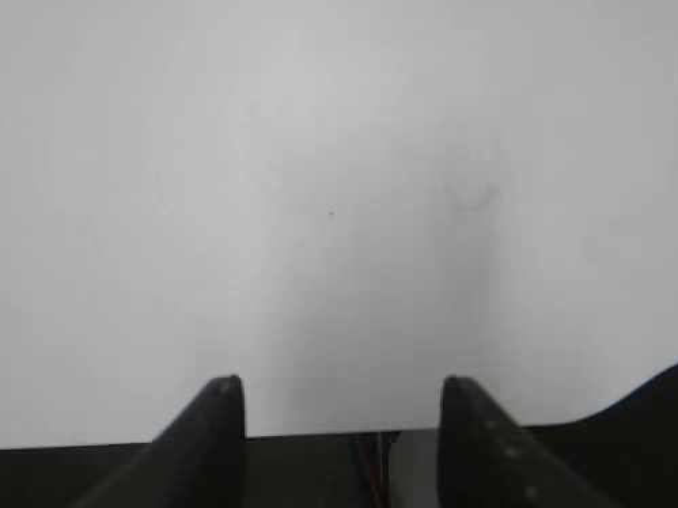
the spot at (419,390) z-depth ... 23.2cm
camera depth of the spot at (454,363) ... 23.1cm
dist the spot at (419,390) to the spot at (385,75) ... 10.9cm
the spot at (525,162) depth value ... 22.8cm
Distance (the spot at (276,374), the spot at (451,25)) ... 13.5cm
the spot at (451,25) distance from viewpoint ... 22.8cm
